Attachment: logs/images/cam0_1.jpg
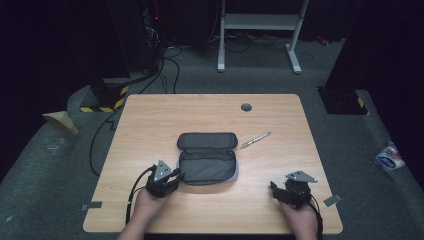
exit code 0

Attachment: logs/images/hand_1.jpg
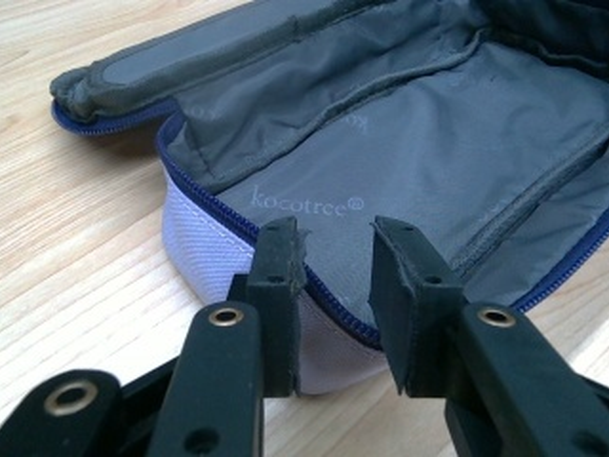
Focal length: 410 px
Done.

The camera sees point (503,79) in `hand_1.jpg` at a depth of 23 cm.
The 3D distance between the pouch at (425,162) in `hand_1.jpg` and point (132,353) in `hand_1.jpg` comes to 15 cm.
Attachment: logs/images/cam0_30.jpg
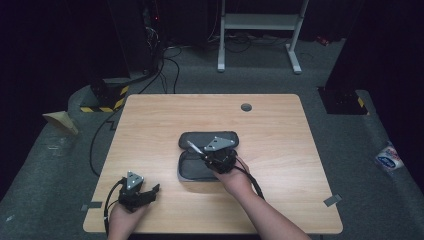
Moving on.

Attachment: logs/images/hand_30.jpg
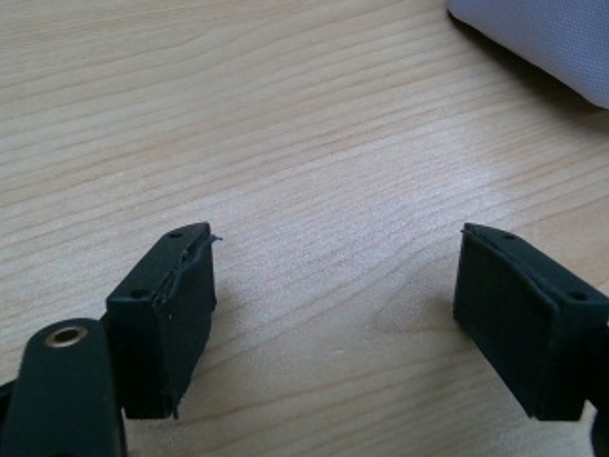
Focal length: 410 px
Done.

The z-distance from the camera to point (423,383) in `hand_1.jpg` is 8 cm.
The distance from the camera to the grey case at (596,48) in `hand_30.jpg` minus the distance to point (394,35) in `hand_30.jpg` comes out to -4 cm.
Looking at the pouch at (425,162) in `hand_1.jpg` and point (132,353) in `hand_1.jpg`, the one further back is the pouch at (425,162) in `hand_1.jpg`.
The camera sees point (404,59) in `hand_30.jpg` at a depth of 16 cm.
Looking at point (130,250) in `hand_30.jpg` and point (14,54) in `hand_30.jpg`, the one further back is point (14,54) in `hand_30.jpg`.
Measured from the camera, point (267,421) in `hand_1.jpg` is 12 cm away.
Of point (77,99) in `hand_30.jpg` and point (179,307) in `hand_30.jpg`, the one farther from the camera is point (77,99) in `hand_30.jpg`.
